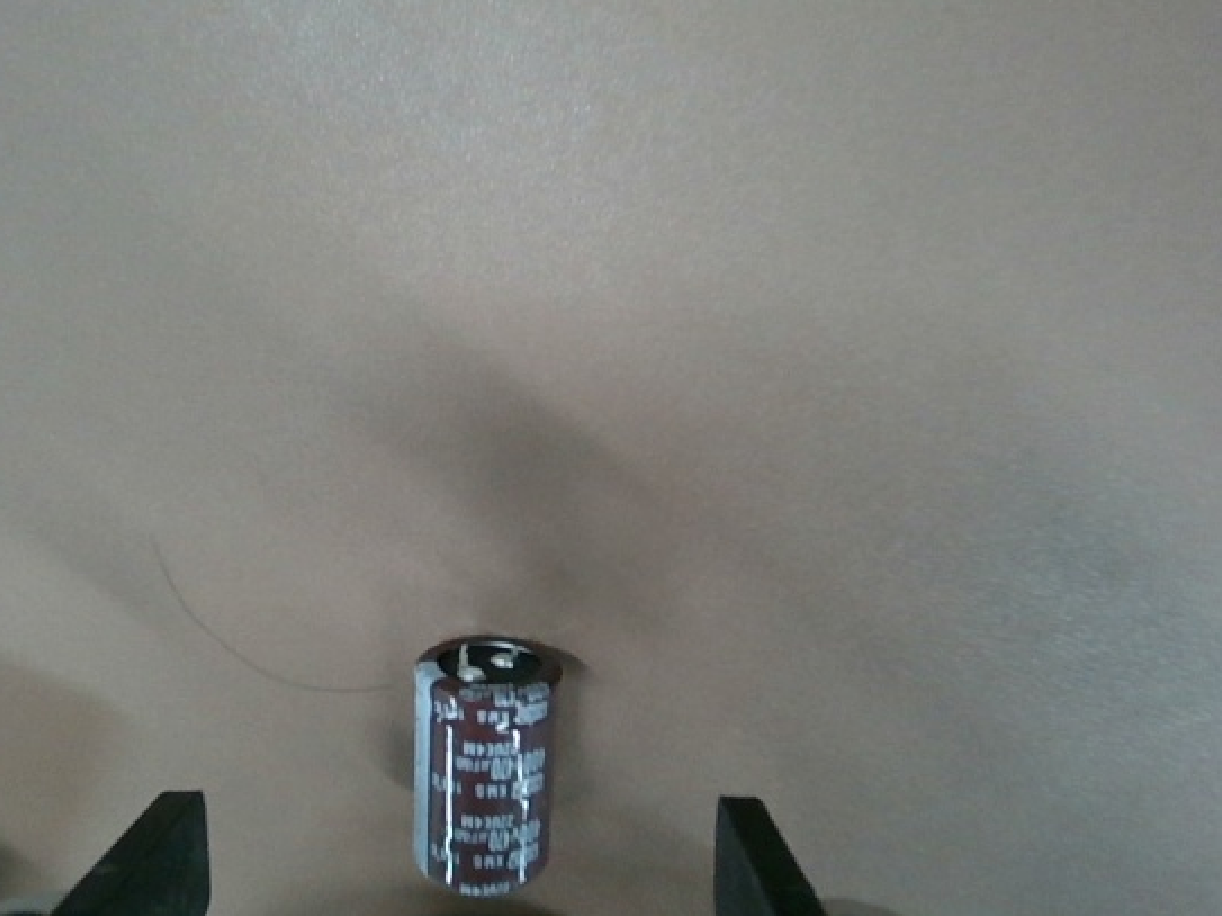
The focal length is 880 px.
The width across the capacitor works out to one inch.
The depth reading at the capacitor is seven inches.
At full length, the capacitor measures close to two inches.
